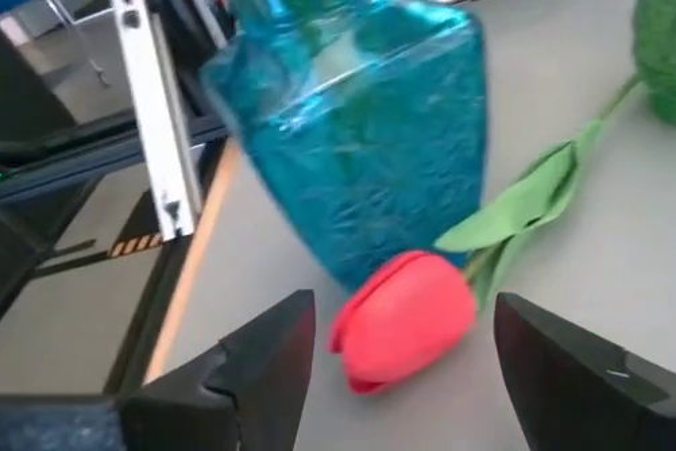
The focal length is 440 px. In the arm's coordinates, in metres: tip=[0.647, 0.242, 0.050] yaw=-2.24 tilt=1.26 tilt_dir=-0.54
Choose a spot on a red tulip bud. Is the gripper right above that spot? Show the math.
Red tulip bud: at (405, 319)
Where the gripper would land: (434, 356)
Error right in the image ~ -0.004 m
Error up in the image ~ 0.007 m
Image right, in the arm's axes = (cos(yaw), sin(yaw)) = (cos(-2.24), sin(-2.24)) = (-0.620, -0.784)
Image up, in the arm's axes = (-sin(yaw), cos(yaw)) = (0.784, -0.620)
Move = error right * image right + error up * image up = -0.004 * (-0.620, -0.784) + 0.007 * (0.784, -0.620) = (0.008, -0.001) m
Target = tip + move = (0.647, 0.242) + (0.008, -0.001) = (0.655, 0.241) m
Distance to move = sqrt(0.008**2 + (-0.001)**2) = 0.008 m
Lined up (within 0.02 m)? 0.008 < 0.02, so yes
